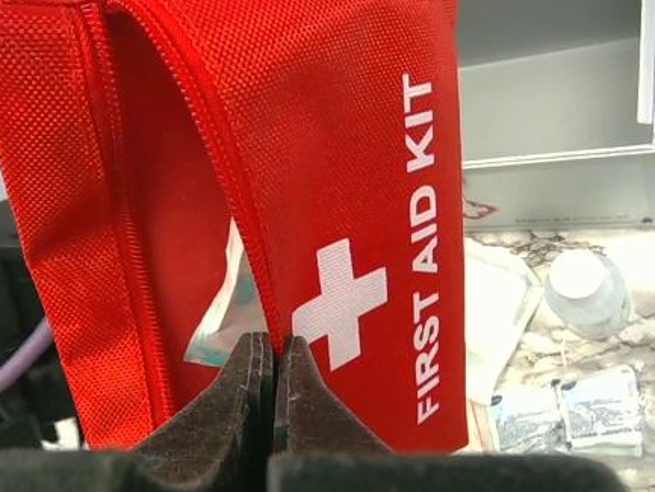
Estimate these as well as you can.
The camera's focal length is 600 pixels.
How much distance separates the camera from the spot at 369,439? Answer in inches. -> 3.2 inches
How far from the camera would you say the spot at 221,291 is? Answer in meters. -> 0.169 meters
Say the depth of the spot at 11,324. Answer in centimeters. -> 27.0 centimeters
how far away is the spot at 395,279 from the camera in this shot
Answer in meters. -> 0.171 meters
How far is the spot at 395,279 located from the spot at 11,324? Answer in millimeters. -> 198 millimeters
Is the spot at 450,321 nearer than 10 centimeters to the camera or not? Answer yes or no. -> no
